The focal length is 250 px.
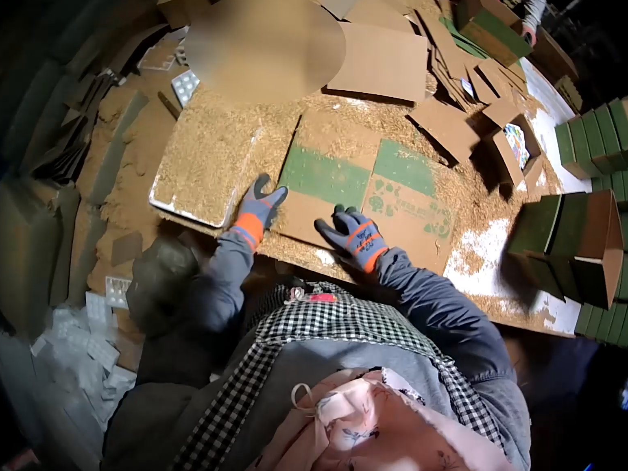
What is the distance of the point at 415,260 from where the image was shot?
534mm

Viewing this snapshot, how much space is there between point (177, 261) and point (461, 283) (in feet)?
3.759

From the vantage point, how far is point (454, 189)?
1.756 ft

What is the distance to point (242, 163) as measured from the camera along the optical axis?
0.467 meters

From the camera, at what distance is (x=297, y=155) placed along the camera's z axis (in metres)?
0.495

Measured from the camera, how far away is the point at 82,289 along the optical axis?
0.957m

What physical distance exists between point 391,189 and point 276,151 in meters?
0.262

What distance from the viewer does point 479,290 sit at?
59.3 centimetres

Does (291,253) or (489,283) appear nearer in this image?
(291,253)

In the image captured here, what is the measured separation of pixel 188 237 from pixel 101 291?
69.0 cm

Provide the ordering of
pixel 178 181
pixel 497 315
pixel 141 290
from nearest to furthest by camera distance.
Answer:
pixel 178 181 < pixel 497 315 < pixel 141 290

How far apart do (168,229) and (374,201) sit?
1.105 meters

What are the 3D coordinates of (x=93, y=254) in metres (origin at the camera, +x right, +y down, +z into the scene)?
(-1.274, 0.129, 1.030)

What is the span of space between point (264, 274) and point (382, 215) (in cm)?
79.0

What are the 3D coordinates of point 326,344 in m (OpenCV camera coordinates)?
(0.014, 0.105, 0.225)

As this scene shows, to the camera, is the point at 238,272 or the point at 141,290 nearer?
the point at 238,272

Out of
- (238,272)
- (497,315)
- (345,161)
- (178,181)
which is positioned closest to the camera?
(238,272)

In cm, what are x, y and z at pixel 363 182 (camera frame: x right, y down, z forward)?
(10.5, -11.2, 51.5)

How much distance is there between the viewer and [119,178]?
41.97 inches

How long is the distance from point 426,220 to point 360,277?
0.201 metres

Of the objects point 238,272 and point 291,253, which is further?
point 291,253

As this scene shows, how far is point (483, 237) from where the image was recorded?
0.587 meters

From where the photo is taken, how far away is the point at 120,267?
1.082m
